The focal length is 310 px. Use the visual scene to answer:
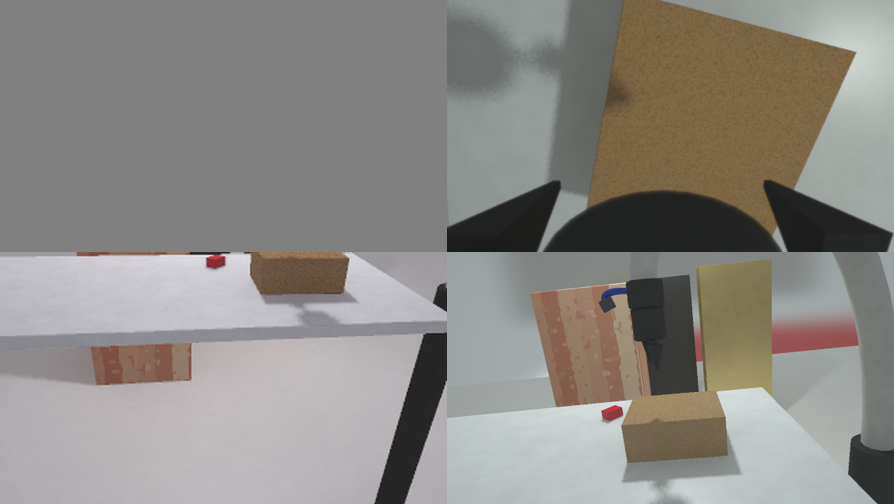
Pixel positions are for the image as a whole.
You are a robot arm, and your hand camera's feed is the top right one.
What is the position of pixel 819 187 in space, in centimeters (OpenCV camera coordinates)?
(16.9, 7.0, 35.4)

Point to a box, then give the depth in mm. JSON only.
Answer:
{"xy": [710, 106], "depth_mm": 234}

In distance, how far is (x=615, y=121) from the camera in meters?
0.239

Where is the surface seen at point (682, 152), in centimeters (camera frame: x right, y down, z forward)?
(0.9, 2.2, 24.7)

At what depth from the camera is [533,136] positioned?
13.49 inches

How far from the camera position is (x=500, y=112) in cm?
33.4

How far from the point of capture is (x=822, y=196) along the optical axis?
358 mm

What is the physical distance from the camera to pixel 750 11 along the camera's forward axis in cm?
29.5

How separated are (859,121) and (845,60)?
13.7 cm

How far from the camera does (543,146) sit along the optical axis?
0.346 metres

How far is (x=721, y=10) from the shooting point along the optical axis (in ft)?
0.968

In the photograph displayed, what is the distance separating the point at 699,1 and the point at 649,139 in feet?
0.468

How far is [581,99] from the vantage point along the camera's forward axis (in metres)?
0.327
